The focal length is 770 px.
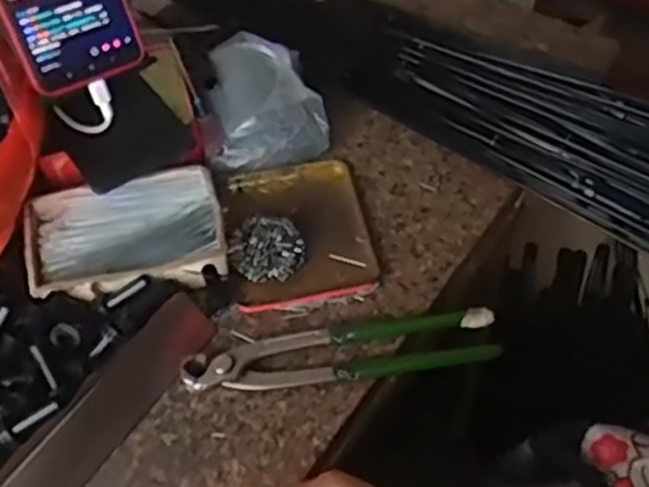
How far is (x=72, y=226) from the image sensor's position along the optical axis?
21.22 inches

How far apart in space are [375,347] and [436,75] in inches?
9.69

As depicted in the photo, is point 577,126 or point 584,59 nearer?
point 577,126

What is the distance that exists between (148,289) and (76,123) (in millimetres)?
138

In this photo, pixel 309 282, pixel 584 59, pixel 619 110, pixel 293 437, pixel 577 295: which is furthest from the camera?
pixel 577 295

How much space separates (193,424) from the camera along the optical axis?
18.69 inches

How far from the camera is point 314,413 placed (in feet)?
1.555

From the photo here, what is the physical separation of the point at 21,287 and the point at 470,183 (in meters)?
0.325

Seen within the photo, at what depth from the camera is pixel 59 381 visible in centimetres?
47.6

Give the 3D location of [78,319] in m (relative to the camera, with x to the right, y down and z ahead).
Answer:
(-0.156, 0.048, 0.492)

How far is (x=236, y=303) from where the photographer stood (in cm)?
52.0

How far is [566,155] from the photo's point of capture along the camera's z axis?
22.45 inches

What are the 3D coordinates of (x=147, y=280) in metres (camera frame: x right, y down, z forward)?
(-0.116, 0.024, 0.505)

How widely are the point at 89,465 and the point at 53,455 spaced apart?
22mm

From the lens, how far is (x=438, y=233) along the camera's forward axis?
0.556 m

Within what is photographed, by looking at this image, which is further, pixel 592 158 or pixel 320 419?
pixel 592 158

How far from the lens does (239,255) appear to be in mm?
530

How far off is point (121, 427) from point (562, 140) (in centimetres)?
37.6

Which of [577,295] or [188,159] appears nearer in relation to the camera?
[188,159]

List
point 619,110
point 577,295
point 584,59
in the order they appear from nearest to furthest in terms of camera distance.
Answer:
1. point 619,110
2. point 584,59
3. point 577,295

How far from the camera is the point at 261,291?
530mm

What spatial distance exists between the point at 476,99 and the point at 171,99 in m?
0.238

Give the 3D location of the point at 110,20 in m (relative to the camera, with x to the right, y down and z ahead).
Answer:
(-0.141, -0.148, 0.514)
